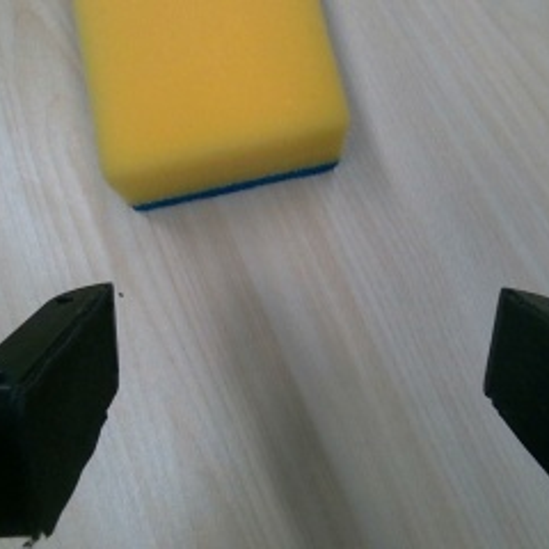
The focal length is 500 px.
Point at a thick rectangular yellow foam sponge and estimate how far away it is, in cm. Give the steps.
Position in the image: (216, 83)
Edges: (93, 107), (334, 67)
Apparent size = √((334 − 93)² + (107 − 67)²) = 244 px
Real size ≈ 6.7 cm
Distance = focal length × real size / apparent size = 500 × 6.7 / 244 = 13.7 cm
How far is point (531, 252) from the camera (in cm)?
15.8
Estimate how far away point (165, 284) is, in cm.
16.2
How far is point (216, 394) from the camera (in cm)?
15.6
